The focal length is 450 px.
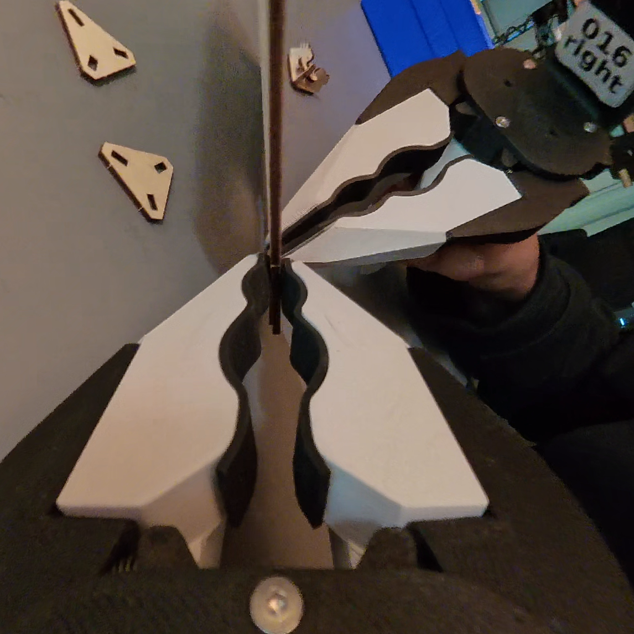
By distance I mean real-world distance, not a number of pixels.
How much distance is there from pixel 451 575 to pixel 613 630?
1.8cm

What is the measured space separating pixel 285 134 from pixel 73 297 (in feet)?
0.58

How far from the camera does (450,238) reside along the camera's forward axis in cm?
17.3

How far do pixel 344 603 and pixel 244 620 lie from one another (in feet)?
0.04

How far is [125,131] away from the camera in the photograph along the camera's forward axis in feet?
0.50

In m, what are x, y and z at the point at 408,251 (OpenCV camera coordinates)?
(0.034, -0.026, 0.174)

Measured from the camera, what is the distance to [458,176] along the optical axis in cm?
18.3

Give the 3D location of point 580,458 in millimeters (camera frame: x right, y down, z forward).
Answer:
(150, 80, 272)

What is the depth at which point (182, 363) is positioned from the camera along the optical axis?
8.8 cm

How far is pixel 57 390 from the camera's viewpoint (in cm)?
10.9

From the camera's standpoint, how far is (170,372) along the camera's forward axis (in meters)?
0.09

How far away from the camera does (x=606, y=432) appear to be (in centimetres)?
27.8

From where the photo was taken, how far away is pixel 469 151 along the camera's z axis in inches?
8.19

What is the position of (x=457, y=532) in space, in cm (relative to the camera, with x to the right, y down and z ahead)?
(1.9, 3.0, 6.5)

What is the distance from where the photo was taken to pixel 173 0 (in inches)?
7.98
